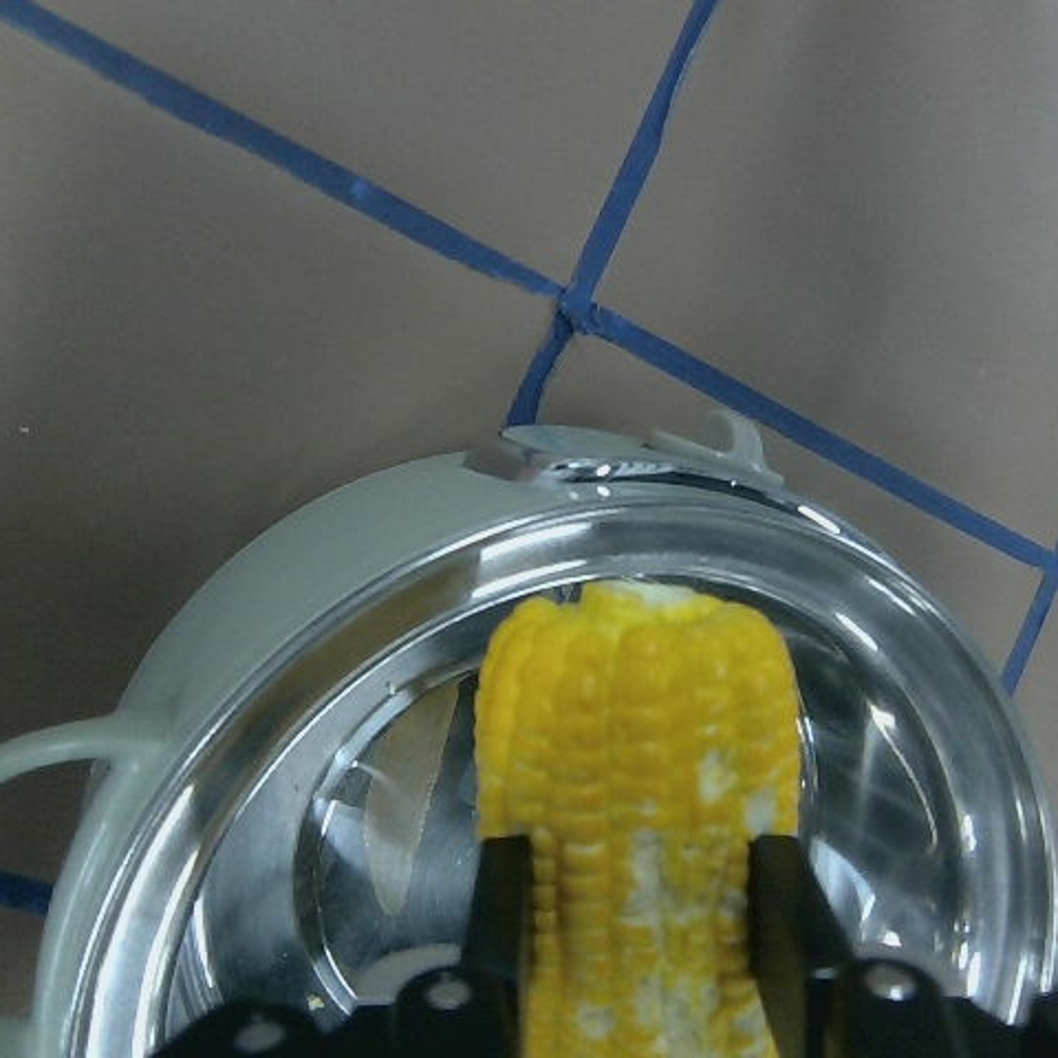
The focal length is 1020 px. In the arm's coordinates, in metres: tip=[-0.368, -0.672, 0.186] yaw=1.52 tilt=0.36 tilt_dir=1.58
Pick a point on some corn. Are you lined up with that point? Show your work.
Corn: pixel (635, 706)
Where the gripper would land: (620, 884)
Error right in the image ≈ 0.005 m
Error up in the image ≈ 0.028 m
Image right, in the arm's axes = (cos(yaw), sin(yaw)) = (cos(1.52), sin(1.52)) = (0.051, 0.999)
Image up, in the arm's axes = (-sin(yaw), cos(yaw)) = (-0.999, 0.051)
Move = error right × image right + error up × image up = 0.005 × (0.051, 0.999) + 0.028 × (-0.999, 0.051) = (-0.028, 0.006) m
New position = tip + move = (-0.368, -0.672) + (-0.028, 0.006) = (-0.396, -0.666) m
Distance to move = √((-0.028)² + 0.006²) = 0.029 m
Lined up (within 0.02 m)? 0.029 ≥ 0.02, so no
